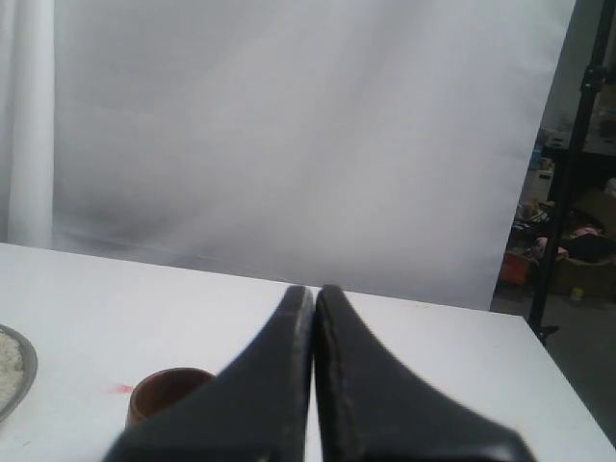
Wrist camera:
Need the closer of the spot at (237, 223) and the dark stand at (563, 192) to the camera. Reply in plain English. The dark stand at (563, 192) is closest.
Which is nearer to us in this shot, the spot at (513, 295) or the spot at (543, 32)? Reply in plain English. The spot at (543, 32) is closer.
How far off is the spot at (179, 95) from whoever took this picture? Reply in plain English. Approximately 783 mm.
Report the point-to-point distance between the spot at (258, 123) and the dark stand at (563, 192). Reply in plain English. That's roughly 487 mm.
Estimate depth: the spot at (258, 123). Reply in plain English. Close to 783 mm.
